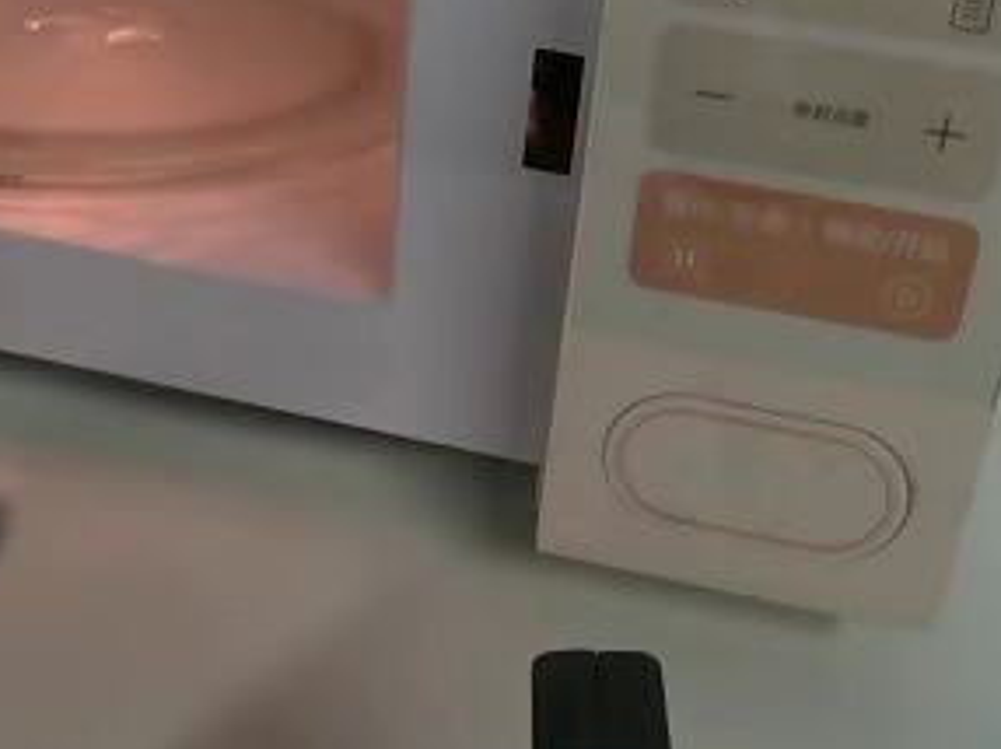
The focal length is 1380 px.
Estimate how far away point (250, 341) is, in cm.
30.6
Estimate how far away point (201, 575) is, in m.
0.282
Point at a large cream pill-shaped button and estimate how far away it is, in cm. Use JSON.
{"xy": [782, 481], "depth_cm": 26.2}
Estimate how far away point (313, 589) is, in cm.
28.2
